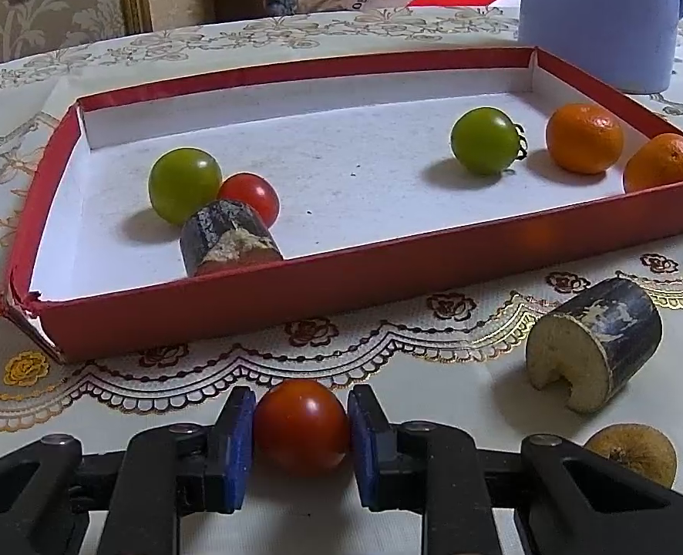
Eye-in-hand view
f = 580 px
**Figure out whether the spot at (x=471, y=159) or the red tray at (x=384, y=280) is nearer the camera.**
The red tray at (x=384, y=280).

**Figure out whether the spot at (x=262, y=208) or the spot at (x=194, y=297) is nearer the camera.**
The spot at (x=194, y=297).

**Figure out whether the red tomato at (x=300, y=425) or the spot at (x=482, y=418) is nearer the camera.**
The red tomato at (x=300, y=425).

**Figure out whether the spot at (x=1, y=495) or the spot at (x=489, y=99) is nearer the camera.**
The spot at (x=1, y=495).

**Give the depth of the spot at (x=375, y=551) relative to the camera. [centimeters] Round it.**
~14 cm.

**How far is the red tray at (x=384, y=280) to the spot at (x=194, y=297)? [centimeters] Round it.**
~7 cm.

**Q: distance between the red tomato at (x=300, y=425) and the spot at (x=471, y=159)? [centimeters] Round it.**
~19 cm.

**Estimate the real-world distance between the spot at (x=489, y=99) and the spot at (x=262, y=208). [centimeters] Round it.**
~22 cm.

